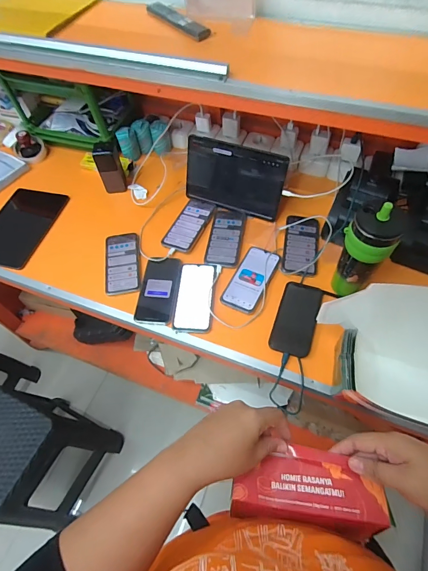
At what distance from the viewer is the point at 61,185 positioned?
94.4 centimetres

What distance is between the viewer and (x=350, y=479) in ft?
1.295

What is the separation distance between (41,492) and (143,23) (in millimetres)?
1495

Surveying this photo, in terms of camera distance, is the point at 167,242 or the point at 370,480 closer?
the point at 370,480

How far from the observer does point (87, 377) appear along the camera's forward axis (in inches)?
67.84

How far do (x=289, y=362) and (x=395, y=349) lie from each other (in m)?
0.200

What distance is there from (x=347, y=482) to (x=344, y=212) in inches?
22.45

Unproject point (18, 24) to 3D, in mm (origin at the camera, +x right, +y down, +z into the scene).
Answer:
(-492, -657, 848)

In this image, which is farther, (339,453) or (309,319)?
(309,319)

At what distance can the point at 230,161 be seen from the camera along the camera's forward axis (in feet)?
2.683

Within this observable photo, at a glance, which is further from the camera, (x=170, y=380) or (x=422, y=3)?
(x=170, y=380)

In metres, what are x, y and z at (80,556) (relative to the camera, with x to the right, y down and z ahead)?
(-0.125, 0.253, 0.314)

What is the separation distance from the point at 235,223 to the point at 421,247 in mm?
416

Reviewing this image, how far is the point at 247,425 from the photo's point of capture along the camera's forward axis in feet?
1.244

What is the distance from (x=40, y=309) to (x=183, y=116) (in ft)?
3.295

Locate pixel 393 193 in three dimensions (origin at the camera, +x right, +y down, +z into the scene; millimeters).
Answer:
(403, -208, 759)

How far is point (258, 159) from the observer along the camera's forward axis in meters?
0.777

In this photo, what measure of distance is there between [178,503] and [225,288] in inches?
18.08

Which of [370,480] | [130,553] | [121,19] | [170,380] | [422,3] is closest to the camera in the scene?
[130,553]

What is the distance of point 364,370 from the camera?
2.127 feet

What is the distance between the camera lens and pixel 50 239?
2.880ft

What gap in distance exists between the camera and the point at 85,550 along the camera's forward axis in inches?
12.52

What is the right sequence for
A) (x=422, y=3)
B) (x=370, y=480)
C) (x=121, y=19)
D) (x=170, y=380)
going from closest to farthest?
1. (x=370, y=480)
2. (x=422, y=3)
3. (x=121, y=19)
4. (x=170, y=380)
